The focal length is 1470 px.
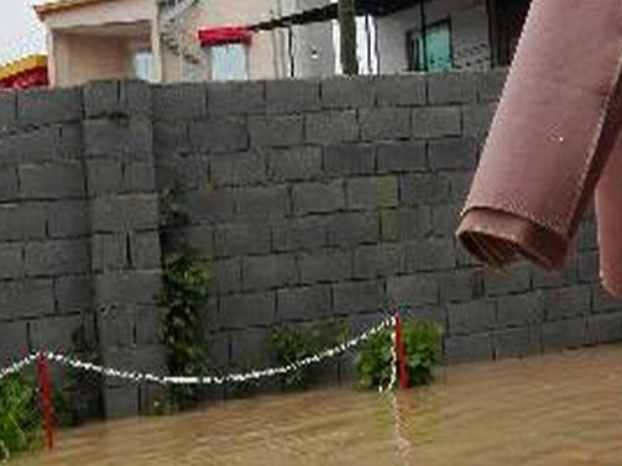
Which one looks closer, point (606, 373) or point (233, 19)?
point (606, 373)

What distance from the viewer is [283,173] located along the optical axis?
884 cm

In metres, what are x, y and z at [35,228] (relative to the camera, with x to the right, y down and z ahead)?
(-1.51, -0.03, 8.11)

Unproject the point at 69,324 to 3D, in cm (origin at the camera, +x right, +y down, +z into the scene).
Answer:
(-132, 50, 810)

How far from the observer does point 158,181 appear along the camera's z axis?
27.6 feet

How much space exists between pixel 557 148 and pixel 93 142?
5.12 m

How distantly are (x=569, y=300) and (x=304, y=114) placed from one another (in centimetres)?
214

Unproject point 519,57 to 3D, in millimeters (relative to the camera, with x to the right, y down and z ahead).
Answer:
(502, -422, 3515)

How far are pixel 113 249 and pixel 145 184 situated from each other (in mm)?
414

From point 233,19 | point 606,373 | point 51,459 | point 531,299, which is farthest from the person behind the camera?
point 233,19

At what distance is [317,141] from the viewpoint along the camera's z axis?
8952mm

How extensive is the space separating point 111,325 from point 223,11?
2992 centimetres

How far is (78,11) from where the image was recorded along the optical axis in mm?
37341

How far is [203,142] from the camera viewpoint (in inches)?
340

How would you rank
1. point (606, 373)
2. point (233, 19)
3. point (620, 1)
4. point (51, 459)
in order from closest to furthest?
1. point (620, 1)
2. point (51, 459)
3. point (606, 373)
4. point (233, 19)

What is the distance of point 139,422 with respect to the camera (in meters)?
7.75

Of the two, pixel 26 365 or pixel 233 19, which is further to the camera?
pixel 233 19

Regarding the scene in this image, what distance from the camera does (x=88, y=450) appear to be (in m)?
6.83

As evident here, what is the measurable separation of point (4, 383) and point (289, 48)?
29.4 metres

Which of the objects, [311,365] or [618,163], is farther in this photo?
[311,365]

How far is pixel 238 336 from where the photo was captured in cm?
858

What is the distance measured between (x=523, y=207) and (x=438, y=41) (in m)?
22.3

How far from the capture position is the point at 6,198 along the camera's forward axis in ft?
26.5
